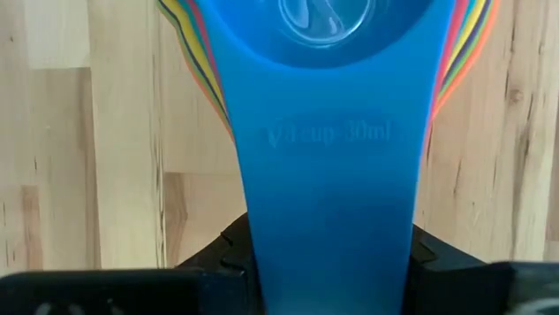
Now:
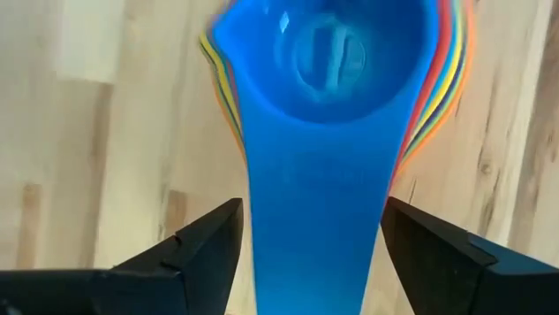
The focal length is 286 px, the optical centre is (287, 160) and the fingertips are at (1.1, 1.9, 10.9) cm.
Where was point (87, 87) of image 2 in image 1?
[65, 75]
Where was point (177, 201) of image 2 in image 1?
[174, 183]
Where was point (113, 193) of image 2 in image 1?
[107, 184]
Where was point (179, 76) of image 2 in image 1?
[154, 47]
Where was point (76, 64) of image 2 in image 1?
[48, 53]
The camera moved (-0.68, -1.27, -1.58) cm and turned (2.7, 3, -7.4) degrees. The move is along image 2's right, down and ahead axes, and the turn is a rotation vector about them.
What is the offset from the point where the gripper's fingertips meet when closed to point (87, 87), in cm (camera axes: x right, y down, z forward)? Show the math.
Match in image 1: (65, 75)
Lens distortion: small
With the camera's turn undone = (65, 75) rotated by (-2.7, -3, 7.4) degrees = (56, 57)
Parallax in x = 56 - 87 = -31 px
Pixels from centre = 56 - 287 = -231 px
Depth = (focal length × move right - pixels from centre × move ahead) / parallax = (286 × (-0.68) - (-231) × (-1.58)) / (-31) = (-194.48 - 364.98) / (-31) = -559.46 / (-31) = 18.0 cm
Right of the camera ≈ -12.8 cm
Down from the camera ≈ -4.7 cm
From the fingertips = (right, down, depth) - fingertips = (-12.8, -4.7, 18.0) - (1.1, 1.9, 10.9) = (-13.9, -6.6, 7.1) cm
Would closing now pinch that exact spot? no
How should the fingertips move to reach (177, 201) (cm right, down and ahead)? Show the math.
Match in image 1: (174, 183)
Lens distortion: small
With the camera's turn undone = (174, 183) rotated by (-2.7, -3, 7.4) degrees = (153, 181)
Parallax in x = 153 - 177 = -24 px
Pixels from centre = 153 - 287 = -134 px
Depth = (focal length × move right - pixels from centre × move ahead) / parallax = (286 × (-0.68) - (-134) × (-1.58)) / (-24) = (-194.48 - 211.72) / (-24) = -406.2 / (-24) = 16.9 cm
Right of the camera = (x - centre x) × depth / focal length = (177 - 287) × 16.9 / 286 = -6.5 cm
Down from the camera = (y - centre y) × depth / focal length = (201 - 160) × 16.9 / 286 = 2.4 cm
From the fingertips = (right, down, depth) - fingertips = (-6.5, 2.4, 16.9) - (1.1, 1.9, 10.9) = (-7.6, 0.5, 6.0) cm
Would closing now pinch that exact spot? no
